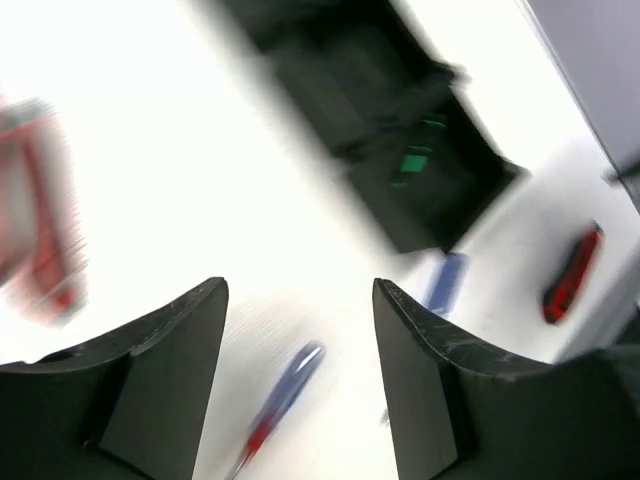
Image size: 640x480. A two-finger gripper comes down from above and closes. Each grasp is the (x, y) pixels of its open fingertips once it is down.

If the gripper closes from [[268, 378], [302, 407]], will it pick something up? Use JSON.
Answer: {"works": true}

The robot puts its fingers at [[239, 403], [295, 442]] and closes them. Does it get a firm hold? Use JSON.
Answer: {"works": true}

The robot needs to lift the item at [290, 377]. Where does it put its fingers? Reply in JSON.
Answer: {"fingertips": [[266, 384], [299, 411]]}

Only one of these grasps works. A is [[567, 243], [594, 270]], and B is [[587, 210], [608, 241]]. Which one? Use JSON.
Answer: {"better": "A", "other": "slips"}

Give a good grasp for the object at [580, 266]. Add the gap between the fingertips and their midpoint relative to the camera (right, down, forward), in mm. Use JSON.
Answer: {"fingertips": [[548, 269], [579, 299]], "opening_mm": 66, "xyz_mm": [322, 52, 496]}

